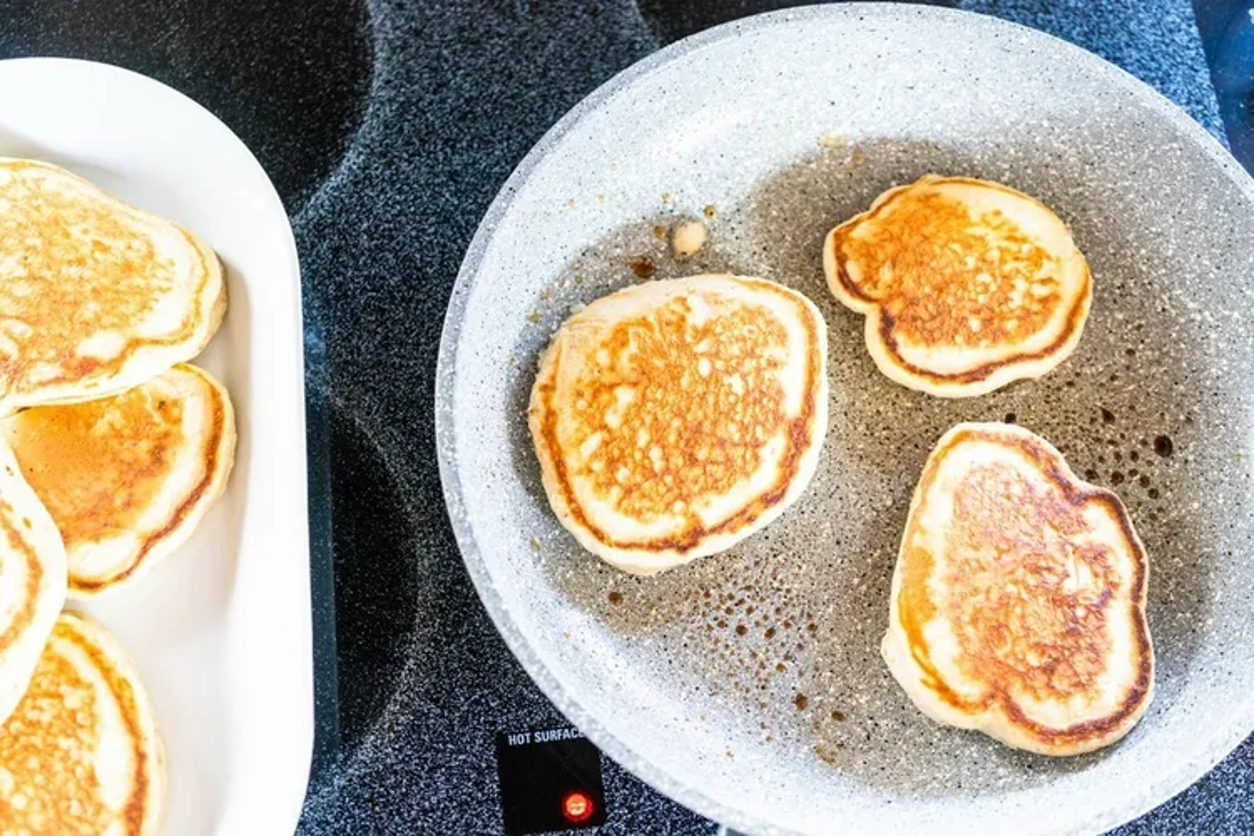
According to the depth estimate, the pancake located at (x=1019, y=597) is 52cm from the camera.
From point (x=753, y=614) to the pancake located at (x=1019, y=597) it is 8cm.
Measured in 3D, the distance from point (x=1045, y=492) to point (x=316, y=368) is 24cm.
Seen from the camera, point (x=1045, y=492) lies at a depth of 53cm.
